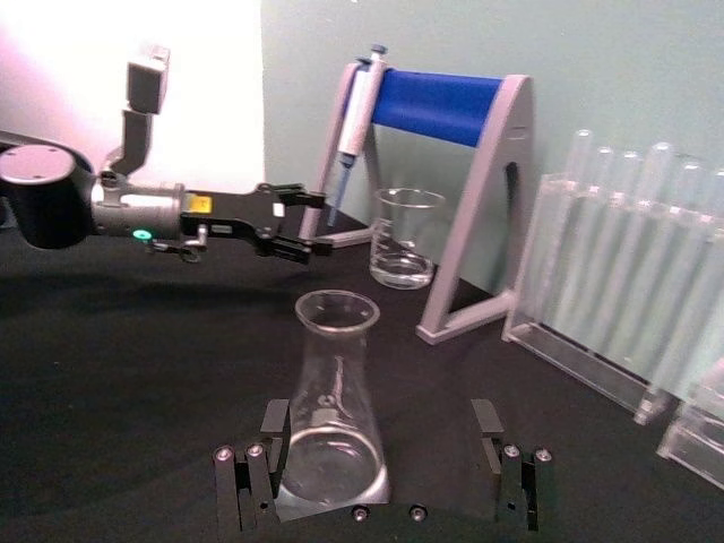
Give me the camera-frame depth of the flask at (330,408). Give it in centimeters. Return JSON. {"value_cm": 23.8}
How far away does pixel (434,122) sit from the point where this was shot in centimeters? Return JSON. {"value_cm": 49.1}
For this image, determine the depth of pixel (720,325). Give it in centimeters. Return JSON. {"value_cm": 39.0}
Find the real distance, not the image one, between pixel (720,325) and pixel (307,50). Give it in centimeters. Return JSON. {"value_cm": 81.3}
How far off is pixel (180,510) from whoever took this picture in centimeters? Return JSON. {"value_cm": 28.5}
